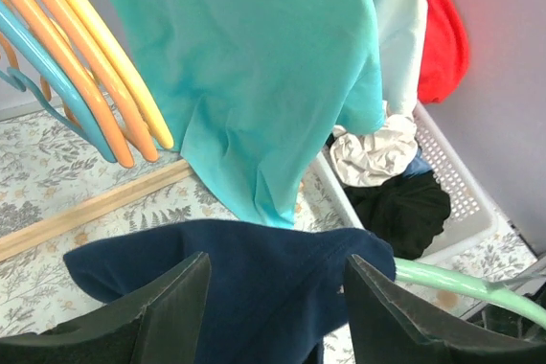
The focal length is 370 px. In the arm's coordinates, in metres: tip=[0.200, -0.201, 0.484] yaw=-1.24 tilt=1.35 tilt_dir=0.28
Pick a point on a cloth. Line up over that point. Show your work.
Cloth: at (275, 300)
Spot straight below the gripper: (264, 274)
Error right in the image: about 0.006 m
Error up in the image: about -0.010 m
Image right, in the arm's axes = (cos(yaw), sin(yaw)) = (cos(-1.24), sin(-1.24)) = (0.325, -0.946)
Image up, in the arm's axes = (-sin(yaw), cos(yaw)) = (0.946, 0.325)
Move = error right * image right + error up * image up = 0.006 * (0.325, -0.946) + (-0.010) * (0.946, 0.325) = (-0.008, -0.009) m
Goal = tip + move = (0.200, -0.201) + (-0.008, -0.009) = (0.192, -0.210) m
Distance to move = sqrt((-0.008)^2 + (-0.009)^2) = 0.012 m
Lined up before the move (within 0.02 m)? 0.012 < 0.02, so yes
